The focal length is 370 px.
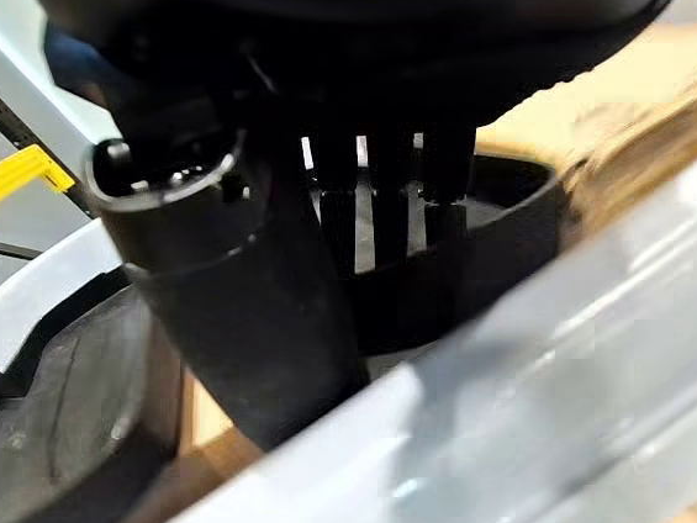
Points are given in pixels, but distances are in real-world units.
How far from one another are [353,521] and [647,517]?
89 millimetres

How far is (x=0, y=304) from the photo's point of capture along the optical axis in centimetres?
32.8

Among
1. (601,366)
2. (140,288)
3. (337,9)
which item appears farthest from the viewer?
(601,366)

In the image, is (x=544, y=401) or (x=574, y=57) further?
(x=544, y=401)

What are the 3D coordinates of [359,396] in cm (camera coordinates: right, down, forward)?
(0.3, 3.2, 8.6)

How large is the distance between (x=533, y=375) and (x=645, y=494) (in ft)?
0.18

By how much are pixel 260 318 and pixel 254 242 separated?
0.02 meters

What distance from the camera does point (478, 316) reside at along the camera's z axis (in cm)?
9.4

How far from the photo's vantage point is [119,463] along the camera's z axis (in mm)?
145

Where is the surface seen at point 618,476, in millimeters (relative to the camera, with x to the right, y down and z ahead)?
(78, 62, 103)

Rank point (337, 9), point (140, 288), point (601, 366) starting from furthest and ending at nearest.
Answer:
point (601, 366), point (140, 288), point (337, 9)

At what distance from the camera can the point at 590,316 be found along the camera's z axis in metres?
0.10

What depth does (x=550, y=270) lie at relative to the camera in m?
0.11

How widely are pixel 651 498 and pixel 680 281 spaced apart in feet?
0.21

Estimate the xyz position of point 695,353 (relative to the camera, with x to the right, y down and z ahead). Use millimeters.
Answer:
(96, 26, 100)

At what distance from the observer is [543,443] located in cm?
9.6

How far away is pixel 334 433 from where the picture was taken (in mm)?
87

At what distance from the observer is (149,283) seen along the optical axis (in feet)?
0.22

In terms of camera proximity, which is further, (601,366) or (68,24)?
(601,366)

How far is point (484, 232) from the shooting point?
0.346ft

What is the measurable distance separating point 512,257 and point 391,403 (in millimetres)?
58

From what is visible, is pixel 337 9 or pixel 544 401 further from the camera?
pixel 544 401

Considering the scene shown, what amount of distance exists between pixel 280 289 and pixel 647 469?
119 millimetres
